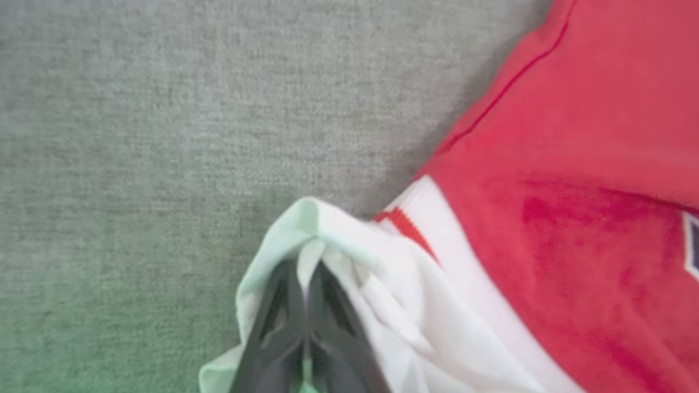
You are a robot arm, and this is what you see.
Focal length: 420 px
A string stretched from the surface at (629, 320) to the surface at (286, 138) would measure 11 cm.
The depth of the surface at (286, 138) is 12 cm.
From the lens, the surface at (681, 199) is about 14 cm away.
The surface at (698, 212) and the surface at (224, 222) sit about 15 cm from each other.
